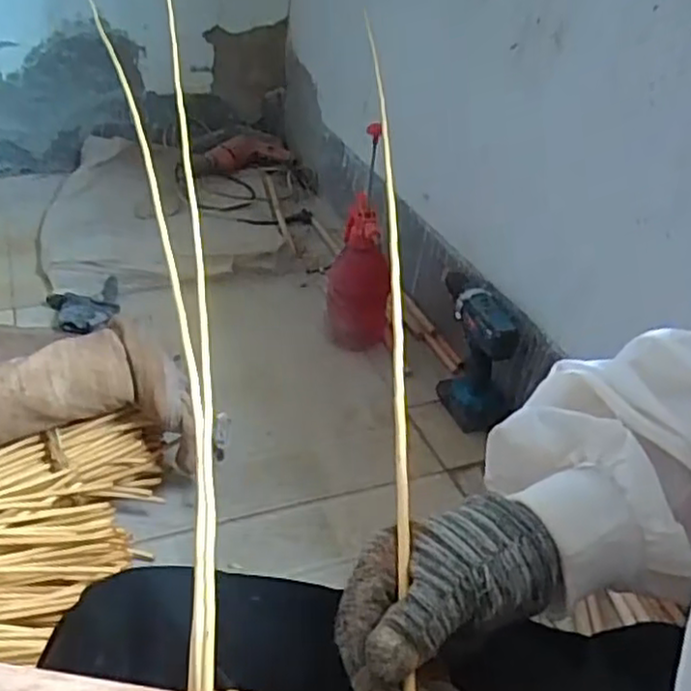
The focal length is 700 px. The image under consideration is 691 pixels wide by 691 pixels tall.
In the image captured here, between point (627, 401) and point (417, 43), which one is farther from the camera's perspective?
point (417, 43)

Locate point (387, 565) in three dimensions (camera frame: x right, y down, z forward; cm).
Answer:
(1.9, 10.3, 33.6)

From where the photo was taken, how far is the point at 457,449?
1.147 metres

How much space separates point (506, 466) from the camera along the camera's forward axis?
0.413 meters

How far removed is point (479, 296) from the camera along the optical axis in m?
1.122

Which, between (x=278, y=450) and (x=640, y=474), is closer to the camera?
(x=640, y=474)

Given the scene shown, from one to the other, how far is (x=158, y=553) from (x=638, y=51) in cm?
85.0

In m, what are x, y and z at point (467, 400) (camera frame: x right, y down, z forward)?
(0.193, 0.087, 1.152)

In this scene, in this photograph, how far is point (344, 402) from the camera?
124.3 centimetres

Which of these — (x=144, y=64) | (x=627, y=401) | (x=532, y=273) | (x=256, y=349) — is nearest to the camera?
(x=627, y=401)

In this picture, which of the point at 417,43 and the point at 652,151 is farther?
the point at 417,43

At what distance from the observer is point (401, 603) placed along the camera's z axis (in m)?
0.315

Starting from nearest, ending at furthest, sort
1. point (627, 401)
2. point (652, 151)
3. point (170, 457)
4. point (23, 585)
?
point (627, 401), point (23, 585), point (652, 151), point (170, 457)

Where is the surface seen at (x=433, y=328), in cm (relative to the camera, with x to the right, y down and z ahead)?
(16.4, -3.4, 135.0)

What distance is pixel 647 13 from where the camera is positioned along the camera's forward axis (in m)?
0.847

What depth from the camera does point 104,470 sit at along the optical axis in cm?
87.6

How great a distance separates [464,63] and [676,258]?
0.525 m

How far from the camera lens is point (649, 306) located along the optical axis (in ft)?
2.956

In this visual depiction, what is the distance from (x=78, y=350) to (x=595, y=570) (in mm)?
662

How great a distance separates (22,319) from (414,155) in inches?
31.67

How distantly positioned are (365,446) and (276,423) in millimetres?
146

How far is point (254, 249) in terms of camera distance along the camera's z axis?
1525 mm

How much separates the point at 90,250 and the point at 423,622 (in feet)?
4.293
